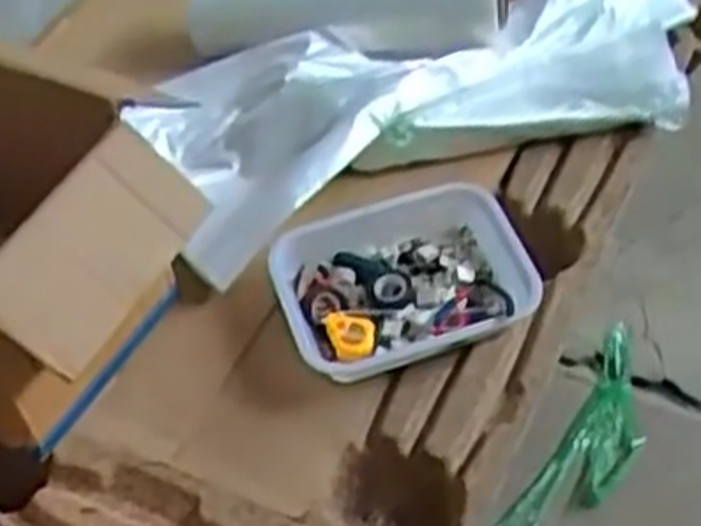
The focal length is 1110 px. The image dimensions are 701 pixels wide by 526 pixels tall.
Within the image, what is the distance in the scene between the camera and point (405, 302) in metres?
1.484

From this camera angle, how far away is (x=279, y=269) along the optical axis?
1.530m

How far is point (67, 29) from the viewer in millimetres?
2012

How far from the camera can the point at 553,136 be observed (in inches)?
65.89

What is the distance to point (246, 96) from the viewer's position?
1.688 metres

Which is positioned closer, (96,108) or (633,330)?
(96,108)

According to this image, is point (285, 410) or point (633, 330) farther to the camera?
point (633, 330)

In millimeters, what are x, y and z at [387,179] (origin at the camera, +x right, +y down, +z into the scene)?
(54, -122, 1623)

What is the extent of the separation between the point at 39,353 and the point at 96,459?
8.86 inches

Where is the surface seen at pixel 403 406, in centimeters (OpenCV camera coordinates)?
(6.8, 18.5, 142.7)

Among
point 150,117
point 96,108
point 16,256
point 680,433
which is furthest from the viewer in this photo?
point 150,117

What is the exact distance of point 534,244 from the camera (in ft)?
5.281

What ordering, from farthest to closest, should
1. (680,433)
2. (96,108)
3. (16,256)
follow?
(680,433), (96,108), (16,256)

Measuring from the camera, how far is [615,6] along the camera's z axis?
1827mm

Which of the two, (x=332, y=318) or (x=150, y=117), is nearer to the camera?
(x=332, y=318)

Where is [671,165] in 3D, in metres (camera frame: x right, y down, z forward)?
(0.514, -0.157, 1.769)

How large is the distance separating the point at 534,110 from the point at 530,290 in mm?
310

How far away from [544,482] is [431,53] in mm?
669

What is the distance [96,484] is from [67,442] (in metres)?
0.064

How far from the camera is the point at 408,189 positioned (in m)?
1.627

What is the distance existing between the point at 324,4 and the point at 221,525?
0.793m

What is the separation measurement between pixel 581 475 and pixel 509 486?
0.114m

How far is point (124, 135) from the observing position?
128.5 centimetres
